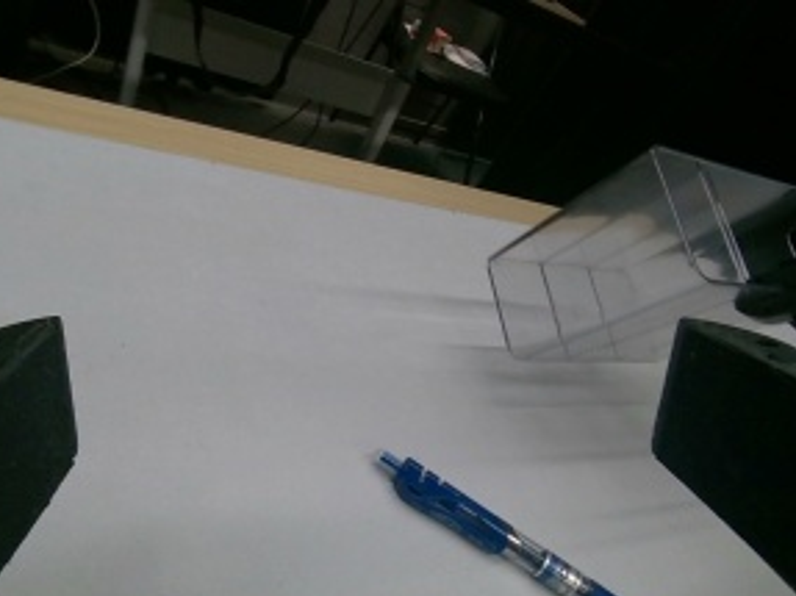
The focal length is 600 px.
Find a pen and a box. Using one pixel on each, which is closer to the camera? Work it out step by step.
Pen: pixel (525, 555), depth ~ 23.8 cm
Box: pixel (636, 256), depth ~ 27.0 cm
Depths: 23.8 < 27.0
Closer to the camera: pen
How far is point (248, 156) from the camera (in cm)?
45.6
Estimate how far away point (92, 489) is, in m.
0.20
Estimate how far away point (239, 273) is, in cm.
31.5
